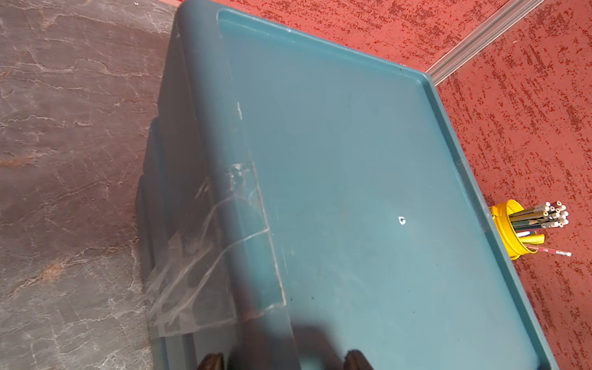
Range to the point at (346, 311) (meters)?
0.10
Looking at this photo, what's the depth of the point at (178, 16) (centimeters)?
12
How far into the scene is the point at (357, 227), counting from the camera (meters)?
0.13
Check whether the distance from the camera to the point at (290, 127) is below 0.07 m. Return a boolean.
false
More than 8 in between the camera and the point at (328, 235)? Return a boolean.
false
